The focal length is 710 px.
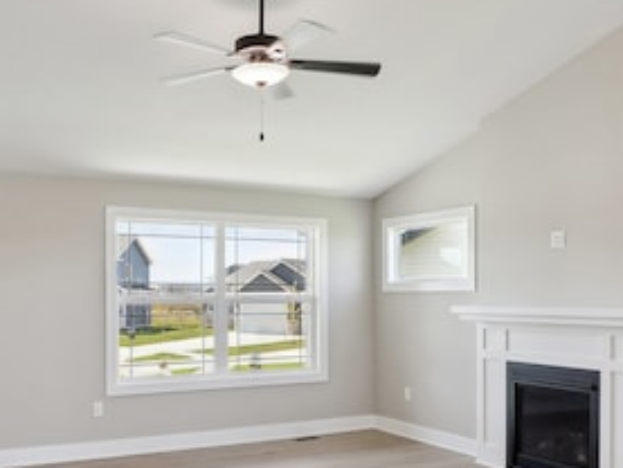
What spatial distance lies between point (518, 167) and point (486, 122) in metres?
0.53

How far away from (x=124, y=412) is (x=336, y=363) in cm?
221

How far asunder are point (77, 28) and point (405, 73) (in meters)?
2.15

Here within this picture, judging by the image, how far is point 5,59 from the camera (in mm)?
4251

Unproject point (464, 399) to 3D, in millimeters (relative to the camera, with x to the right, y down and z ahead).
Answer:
(1329, 1456, 6110)

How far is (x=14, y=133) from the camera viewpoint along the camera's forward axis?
5114 millimetres

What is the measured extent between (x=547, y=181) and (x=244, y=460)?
323 cm

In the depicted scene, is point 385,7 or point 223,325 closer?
point 385,7

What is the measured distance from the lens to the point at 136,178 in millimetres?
6169

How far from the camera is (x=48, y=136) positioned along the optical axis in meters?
5.21

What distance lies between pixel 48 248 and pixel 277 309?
7.44ft

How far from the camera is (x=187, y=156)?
5.82m

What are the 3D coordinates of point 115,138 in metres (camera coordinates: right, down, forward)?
(-1.47, -0.70, 5.36)

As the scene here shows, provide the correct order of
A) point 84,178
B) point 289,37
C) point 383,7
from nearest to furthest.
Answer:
point 289,37 < point 383,7 < point 84,178

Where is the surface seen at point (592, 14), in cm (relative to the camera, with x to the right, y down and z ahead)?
(173, -133, 467)

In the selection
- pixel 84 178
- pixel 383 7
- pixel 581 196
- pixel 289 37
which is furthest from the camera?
pixel 84 178

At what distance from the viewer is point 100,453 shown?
5768mm

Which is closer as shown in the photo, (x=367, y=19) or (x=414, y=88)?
(x=367, y=19)

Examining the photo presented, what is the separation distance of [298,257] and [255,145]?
5.52 feet

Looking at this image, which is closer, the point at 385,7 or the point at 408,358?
the point at 385,7

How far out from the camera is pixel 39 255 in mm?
5751

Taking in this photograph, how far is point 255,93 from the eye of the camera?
498 centimetres

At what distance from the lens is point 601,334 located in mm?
4779
